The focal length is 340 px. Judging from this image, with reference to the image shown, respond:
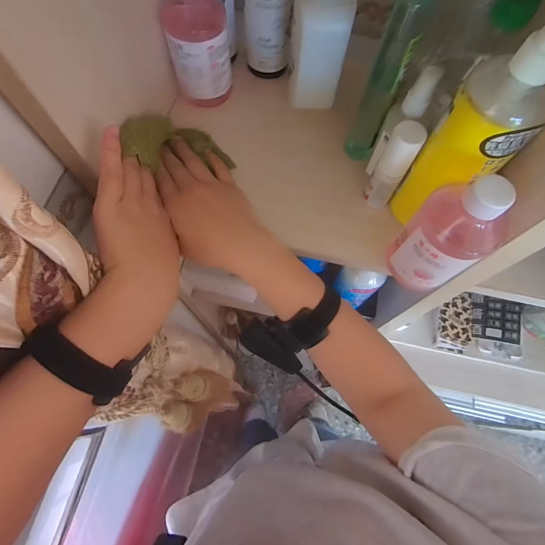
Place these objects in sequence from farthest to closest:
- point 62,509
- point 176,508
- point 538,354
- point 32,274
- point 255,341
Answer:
1. point 538,354
2. point 176,508
3. point 62,509
4. point 255,341
5. point 32,274

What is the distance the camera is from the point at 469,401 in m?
0.707

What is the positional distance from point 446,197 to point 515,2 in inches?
5.87

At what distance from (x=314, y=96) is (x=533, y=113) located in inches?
8.98

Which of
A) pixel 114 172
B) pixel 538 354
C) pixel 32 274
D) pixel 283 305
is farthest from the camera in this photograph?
pixel 538 354

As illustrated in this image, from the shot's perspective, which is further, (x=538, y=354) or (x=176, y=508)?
(x=538, y=354)

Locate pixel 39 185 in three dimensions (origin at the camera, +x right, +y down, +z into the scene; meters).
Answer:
(-0.198, -0.075, 0.293)

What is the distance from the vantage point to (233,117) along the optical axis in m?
0.443

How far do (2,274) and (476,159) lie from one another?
0.321 m

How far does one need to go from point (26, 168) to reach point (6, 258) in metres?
0.143

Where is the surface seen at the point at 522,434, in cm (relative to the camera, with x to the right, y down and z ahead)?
(92.3, 59.5, 125.9)

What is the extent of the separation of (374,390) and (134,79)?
0.393 meters

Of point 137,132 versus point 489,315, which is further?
point 489,315

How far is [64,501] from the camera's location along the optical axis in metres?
0.478

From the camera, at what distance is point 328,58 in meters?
0.348

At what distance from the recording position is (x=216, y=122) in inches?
17.23

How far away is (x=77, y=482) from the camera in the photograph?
0.494m

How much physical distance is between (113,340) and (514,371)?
686 millimetres

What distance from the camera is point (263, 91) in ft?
1.476

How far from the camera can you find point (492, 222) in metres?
0.256

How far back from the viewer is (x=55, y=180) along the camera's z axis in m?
0.306

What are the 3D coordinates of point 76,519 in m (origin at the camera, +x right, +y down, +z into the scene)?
(-0.278, 0.350, 0.500)
